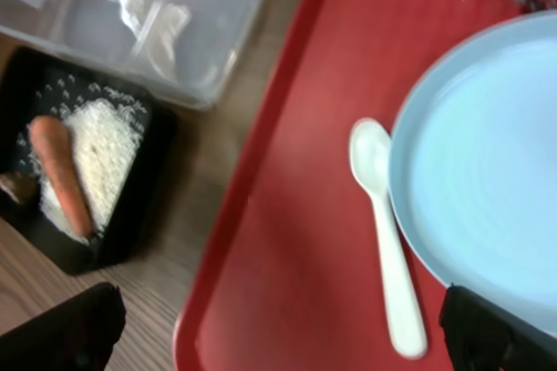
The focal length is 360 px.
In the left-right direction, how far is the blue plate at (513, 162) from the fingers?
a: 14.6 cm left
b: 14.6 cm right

b

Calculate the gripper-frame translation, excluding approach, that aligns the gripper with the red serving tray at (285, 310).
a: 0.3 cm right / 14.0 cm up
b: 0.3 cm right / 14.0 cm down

b

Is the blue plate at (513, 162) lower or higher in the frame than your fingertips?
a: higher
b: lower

a

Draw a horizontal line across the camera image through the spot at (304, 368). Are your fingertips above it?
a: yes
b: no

a

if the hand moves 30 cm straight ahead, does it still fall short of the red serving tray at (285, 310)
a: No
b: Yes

a

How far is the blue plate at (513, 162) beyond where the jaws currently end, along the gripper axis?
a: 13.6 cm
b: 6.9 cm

a

